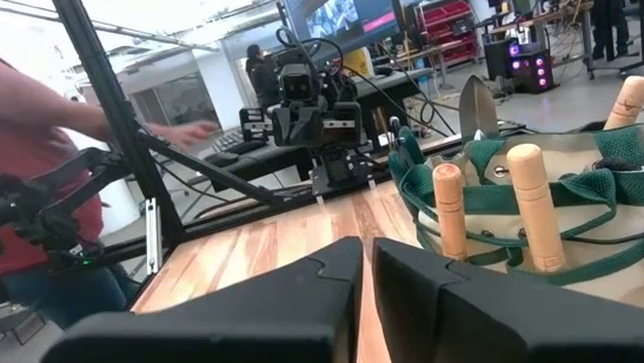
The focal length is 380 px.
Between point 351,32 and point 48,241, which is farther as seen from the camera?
point 351,32

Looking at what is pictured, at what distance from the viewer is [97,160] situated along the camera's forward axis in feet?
2.595

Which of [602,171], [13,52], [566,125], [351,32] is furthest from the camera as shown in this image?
[13,52]

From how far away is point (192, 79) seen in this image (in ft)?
14.412

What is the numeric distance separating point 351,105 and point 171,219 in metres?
0.446

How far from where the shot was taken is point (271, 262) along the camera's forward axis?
22.67 inches

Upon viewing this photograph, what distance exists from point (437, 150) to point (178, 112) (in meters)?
4.200

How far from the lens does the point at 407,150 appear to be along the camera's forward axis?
36.4 centimetres

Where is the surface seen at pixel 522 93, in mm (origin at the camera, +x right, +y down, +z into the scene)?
(2387, -1045, 4476)

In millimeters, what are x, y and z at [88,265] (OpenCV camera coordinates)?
(-486, 176, 803)

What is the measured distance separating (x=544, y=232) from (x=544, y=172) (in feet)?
0.118

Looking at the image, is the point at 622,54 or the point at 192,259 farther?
the point at 622,54

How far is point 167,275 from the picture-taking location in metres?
0.648

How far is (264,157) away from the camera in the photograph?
1.065 meters

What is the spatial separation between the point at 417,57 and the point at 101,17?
11.885 feet

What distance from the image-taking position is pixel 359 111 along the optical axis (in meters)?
0.573

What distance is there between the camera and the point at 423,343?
64 mm
